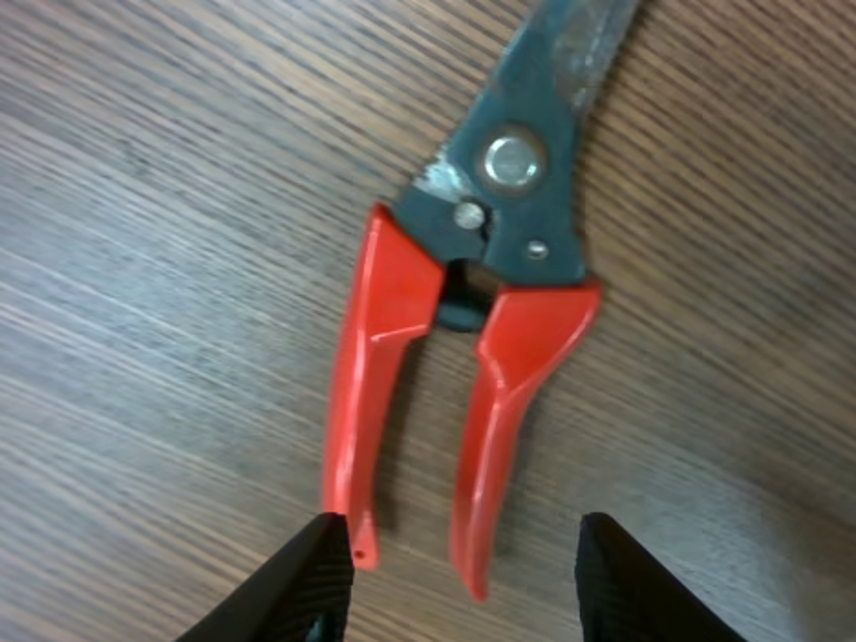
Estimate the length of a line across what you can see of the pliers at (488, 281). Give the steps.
True size ≈ 5.1 cm
Edge pixels: (363, 249), (596, 310)
Apparent size = √((596 − 363)² + (310 − 249)²) = 241 px
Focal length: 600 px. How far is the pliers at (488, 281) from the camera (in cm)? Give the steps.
Distance = focal length × true size / apparent size = 600 × 5.1 / 241 = 12.7 cm
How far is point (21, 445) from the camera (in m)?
0.170
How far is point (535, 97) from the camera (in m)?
0.110
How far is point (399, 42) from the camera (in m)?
0.120
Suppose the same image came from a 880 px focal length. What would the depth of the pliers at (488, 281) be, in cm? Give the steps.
Distance = focal length × true size / apparent size = 880 × 5.1 / 241 = 18.6 cm
